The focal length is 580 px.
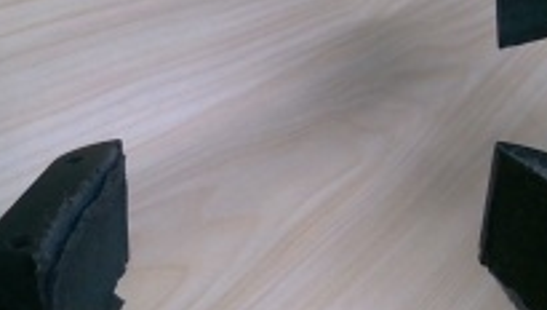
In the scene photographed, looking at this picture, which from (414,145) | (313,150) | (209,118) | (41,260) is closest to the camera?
(41,260)

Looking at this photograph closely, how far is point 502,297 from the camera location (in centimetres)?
30.3

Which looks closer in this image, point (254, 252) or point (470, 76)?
point (254, 252)

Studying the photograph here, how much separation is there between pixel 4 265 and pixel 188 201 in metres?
0.179

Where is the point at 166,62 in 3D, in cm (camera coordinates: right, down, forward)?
(-5.0, -4.3, 26.8)

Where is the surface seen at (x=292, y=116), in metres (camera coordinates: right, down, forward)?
(0.009, -0.019, 0.290)

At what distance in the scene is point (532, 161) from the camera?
8.0cm

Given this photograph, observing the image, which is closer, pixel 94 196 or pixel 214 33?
pixel 94 196

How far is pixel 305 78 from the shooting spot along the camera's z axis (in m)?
0.305

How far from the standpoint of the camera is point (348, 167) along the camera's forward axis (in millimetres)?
293

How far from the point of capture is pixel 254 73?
11.44 inches

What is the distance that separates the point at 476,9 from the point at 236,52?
20.9 cm

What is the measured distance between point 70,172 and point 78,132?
0.535ft

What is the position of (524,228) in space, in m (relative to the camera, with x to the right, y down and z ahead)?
(0.034, 0.010, 0.080)

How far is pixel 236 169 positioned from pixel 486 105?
0.190m

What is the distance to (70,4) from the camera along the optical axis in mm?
257

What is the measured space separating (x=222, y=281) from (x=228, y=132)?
0.230 ft

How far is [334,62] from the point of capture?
321mm

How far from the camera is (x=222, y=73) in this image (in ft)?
0.922

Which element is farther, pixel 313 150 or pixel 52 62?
pixel 313 150

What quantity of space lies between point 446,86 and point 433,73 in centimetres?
1.2

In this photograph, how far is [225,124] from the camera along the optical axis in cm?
26.9

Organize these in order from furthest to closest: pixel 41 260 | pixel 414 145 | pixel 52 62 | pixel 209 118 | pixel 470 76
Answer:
pixel 470 76, pixel 414 145, pixel 209 118, pixel 52 62, pixel 41 260
